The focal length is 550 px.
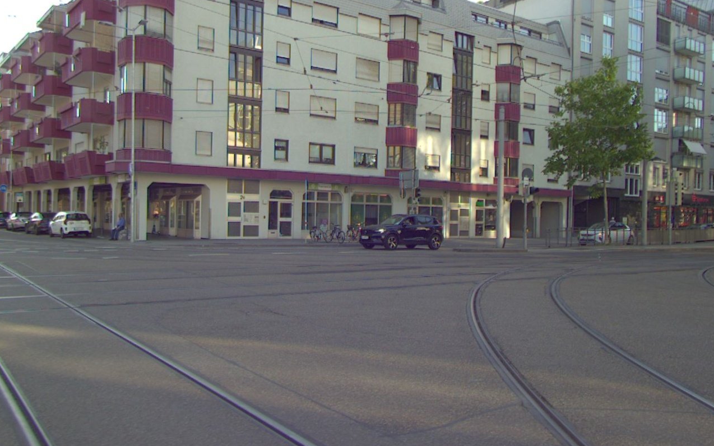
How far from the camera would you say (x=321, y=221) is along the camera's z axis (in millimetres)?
34702

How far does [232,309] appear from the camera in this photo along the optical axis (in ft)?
27.5

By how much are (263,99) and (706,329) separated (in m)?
26.9

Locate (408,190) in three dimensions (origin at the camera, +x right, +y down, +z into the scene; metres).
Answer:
(3.02, -1.88, 33.46)

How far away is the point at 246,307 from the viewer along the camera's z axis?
857 cm

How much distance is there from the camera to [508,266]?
16.5m

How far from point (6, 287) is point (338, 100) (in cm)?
2724

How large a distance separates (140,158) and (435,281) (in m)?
19.1

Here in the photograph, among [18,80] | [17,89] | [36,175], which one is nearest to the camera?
[36,175]

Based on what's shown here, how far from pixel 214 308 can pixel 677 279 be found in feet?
37.3

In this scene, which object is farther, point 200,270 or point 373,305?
point 200,270

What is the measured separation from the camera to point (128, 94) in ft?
87.5

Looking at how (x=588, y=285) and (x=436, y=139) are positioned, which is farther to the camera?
(x=436, y=139)

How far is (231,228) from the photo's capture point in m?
30.7

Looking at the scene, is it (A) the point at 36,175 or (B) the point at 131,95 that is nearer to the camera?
(B) the point at 131,95

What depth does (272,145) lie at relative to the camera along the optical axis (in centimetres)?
3217

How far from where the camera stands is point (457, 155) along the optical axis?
137 ft

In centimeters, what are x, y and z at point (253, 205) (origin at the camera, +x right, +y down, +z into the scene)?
(-600, -100, 3144)

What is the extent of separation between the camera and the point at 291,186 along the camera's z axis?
3291 centimetres

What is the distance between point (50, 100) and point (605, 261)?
33824 mm

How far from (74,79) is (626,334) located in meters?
33.5

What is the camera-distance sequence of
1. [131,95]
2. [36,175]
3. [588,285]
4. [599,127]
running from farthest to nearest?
[36,175] → [599,127] → [131,95] → [588,285]

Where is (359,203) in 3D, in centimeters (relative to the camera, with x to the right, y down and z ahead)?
(9, -123, 3636)
